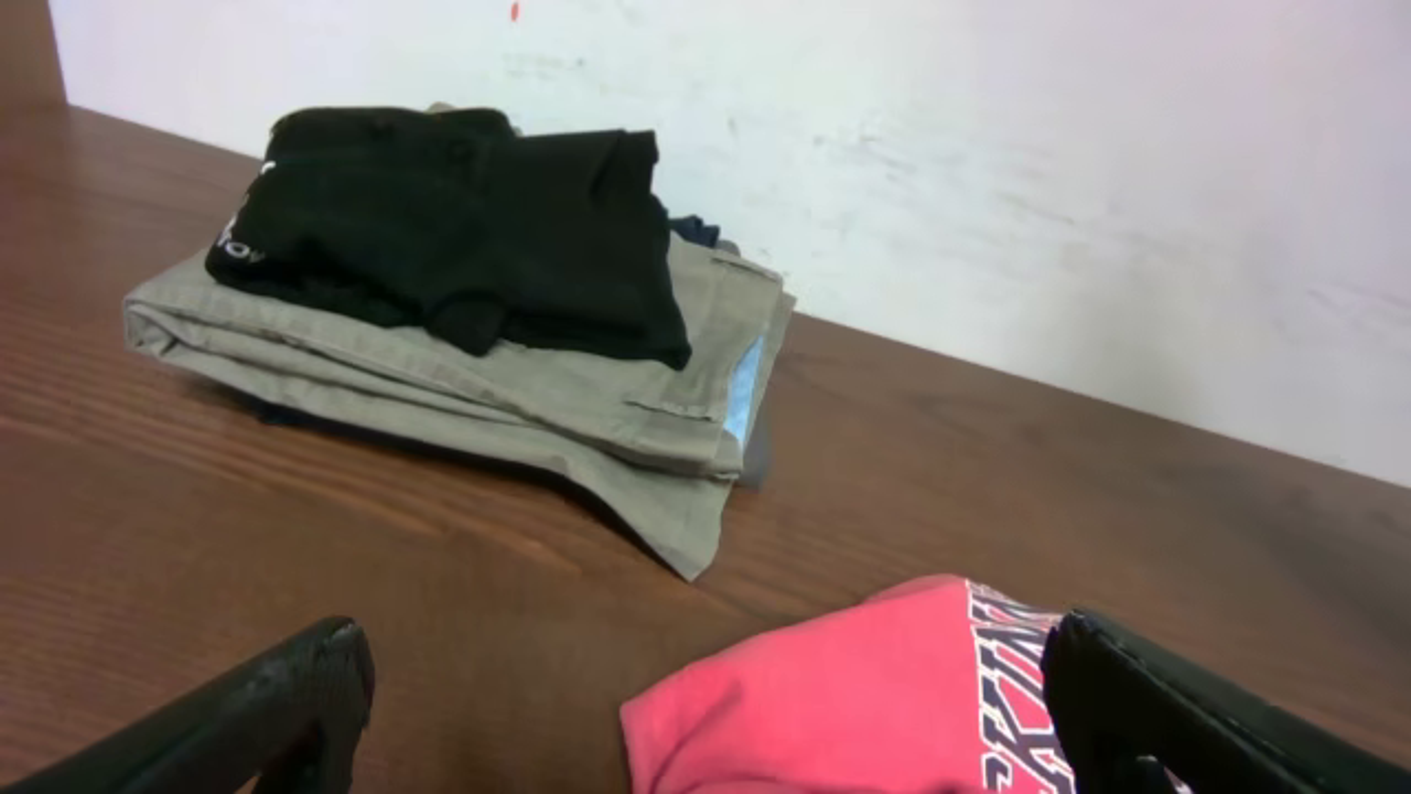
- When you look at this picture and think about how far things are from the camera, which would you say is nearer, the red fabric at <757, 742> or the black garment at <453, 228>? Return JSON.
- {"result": "red fabric"}
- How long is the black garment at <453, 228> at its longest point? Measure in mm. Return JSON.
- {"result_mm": 206}
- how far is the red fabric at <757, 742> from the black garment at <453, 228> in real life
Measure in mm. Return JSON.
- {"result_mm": 256}
